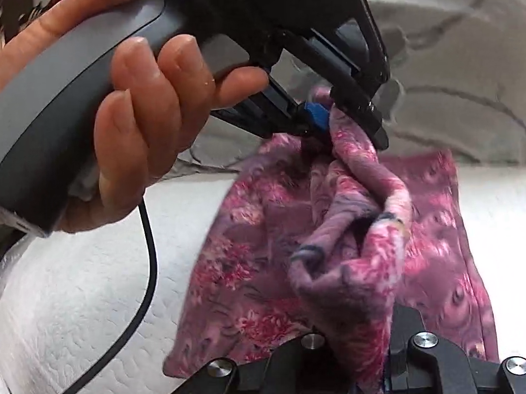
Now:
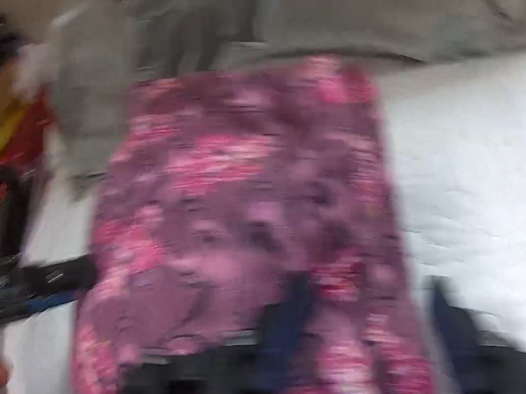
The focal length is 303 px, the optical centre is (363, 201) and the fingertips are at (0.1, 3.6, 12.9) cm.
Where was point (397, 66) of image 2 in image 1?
[464, 162]
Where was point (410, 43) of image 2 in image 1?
[476, 148]
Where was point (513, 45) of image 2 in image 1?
out of view
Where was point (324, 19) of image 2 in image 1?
[431, 121]
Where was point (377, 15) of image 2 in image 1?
[461, 126]
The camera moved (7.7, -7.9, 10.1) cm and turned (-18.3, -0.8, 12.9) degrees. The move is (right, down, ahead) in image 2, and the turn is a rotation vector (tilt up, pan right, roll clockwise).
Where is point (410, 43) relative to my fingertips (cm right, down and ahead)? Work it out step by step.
In image 1: (476, 148)
Lens distortion: too large to triangulate
Estimated depth ≈ 20.8 cm
Right of the camera ≈ 3.6 cm
Down from the camera ≈ -12.2 cm
From the fingertips = (right, down, depth) - fingertips = (3.6, -12.2, 20.8) - (0.1, 3.6, 12.9) = (3.5, -15.8, 7.9) cm
Between the fingers? no
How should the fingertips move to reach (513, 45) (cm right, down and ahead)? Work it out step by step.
In image 1: out of view, so can't triangulate
Estimated depth ≈ 20.5 cm
Right of the camera ≈ 12.5 cm
Down from the camera ≈ -13.0 cm
From the fingertips = (right, down, depth) - fingertips = (12.5, -13.0, 20.5) - (0.1, 3.6, 12.9) = (12.4, -16.6, 7.6) cm
Between the fingers? no
